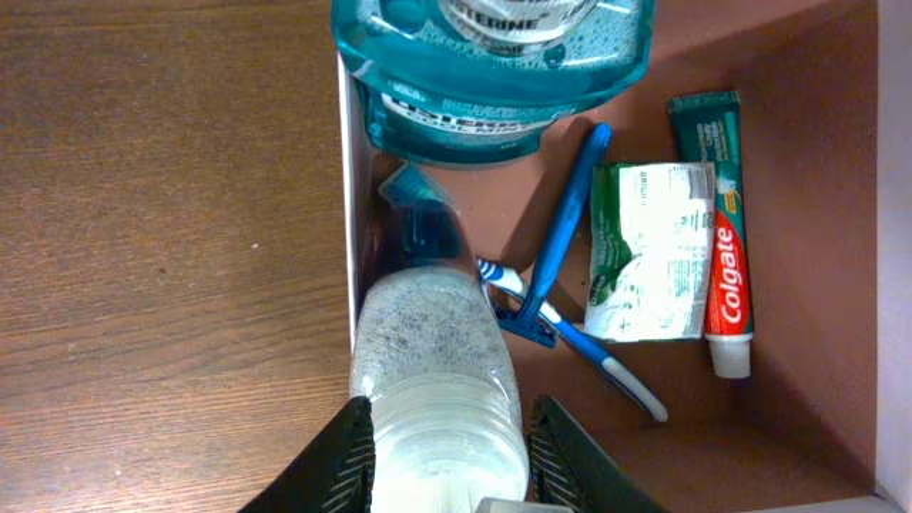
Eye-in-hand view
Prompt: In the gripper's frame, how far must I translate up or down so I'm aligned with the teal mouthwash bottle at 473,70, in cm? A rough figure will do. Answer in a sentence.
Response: In the gripper's own frame, the vertical correction needed to align with the teal mouthwash bottle at 473,70 is 6 centimeters up.

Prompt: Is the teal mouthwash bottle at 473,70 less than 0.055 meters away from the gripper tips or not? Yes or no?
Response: No.

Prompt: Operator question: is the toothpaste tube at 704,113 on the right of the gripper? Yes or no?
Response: Yes.

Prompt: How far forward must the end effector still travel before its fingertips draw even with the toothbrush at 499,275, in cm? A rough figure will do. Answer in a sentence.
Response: Only counting the approach direction, the toothbrush at 499,275 is forward of the fingertip plane by 13 centimeters.

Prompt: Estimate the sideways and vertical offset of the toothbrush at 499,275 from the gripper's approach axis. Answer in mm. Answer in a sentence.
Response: The in-plane displacement from the gripper axis to the toothbrush at 499,275 amounts to 21 millimeters to the right and 35 millimeters down.

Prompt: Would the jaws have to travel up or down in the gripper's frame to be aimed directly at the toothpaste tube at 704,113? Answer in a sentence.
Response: To aim directly at the toothpaste tube at 704,113, the end effector must shift, in its own frame, up.

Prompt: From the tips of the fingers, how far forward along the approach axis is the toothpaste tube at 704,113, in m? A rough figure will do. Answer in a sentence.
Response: For the fingertips to be even with the toothpaste tube at 704,113, the arm must advance 0.17 meters.

